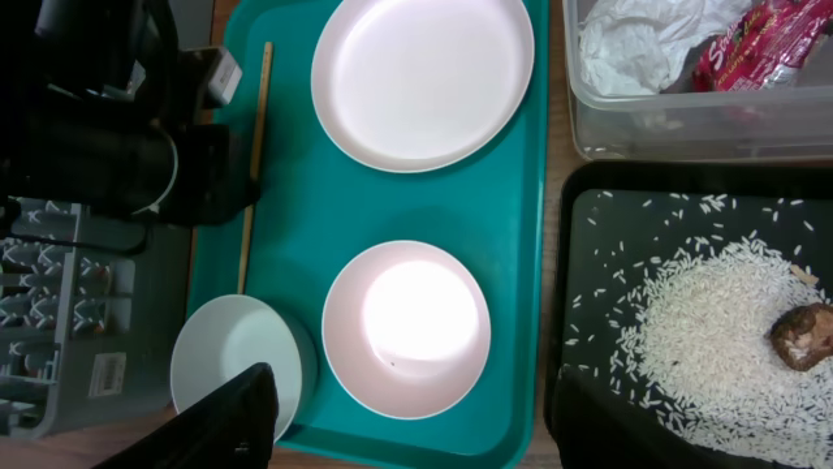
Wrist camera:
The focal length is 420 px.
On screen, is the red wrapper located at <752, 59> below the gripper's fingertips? No.
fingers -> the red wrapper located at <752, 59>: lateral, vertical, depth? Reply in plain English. Approximately 0.222 m to the right, 0.061 m up and 0.228 m forward.
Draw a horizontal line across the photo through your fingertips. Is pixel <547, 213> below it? No.
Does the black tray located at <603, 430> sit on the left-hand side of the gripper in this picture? No.
